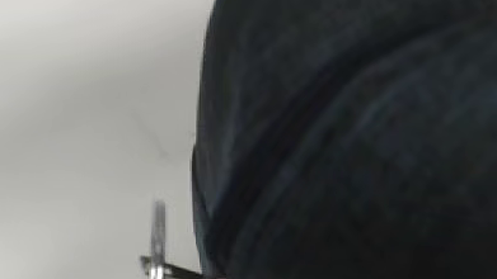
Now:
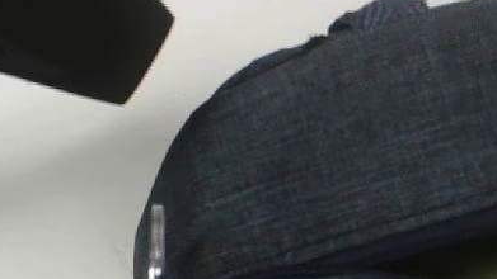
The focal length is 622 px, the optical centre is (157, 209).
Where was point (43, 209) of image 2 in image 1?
[58, 89]
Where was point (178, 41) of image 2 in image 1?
out of view
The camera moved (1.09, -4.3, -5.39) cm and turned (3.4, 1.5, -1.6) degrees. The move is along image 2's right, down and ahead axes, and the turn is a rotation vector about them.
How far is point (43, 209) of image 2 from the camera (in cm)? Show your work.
Same point in image 1: (58, 89)
Lens distortion: small
With the camera's turn undone = (58, 89) rotated by (-3.4, -1.5, 1.6) degrees = (45, 124)
Parallax in y = 124 - 209 = -85 px
Pixels from centre = 124 - 209 = -85 px
Depth = (focal length * move down - pixels from centre * move ahead) / parallax = (622 * (-4.3) - (-85) * (-5.39)) / (-85) = (-2674.6 - 458.15) / (-85) = -3132.75 / (-85) = 36.9 cm
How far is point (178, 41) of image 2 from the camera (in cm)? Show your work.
Same point in image 1: out of view, so can't triangulate
Depth ~ 47.3 cm
